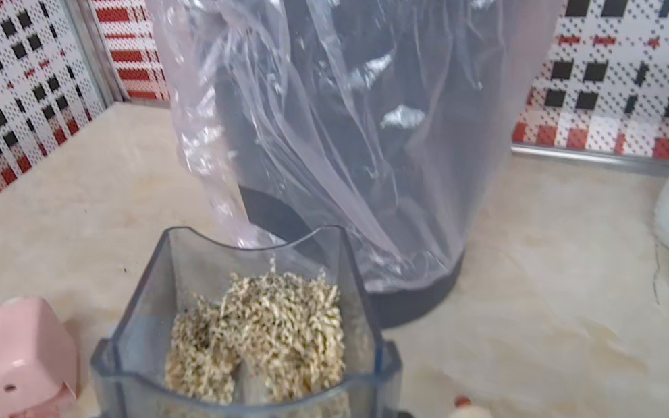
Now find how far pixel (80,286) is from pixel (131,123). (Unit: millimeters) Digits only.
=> 333
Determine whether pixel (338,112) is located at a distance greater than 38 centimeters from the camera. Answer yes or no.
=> No.
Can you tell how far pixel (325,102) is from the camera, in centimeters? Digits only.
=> 22.8
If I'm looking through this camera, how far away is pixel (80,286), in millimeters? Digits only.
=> 446
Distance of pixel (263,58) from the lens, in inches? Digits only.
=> 8.7
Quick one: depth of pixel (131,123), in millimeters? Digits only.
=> 697
